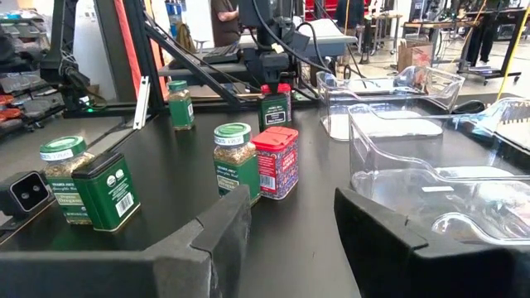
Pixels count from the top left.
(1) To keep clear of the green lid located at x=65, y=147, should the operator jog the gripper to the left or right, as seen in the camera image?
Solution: right
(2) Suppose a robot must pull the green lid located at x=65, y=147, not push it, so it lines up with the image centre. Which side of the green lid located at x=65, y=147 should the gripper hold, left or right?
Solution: right
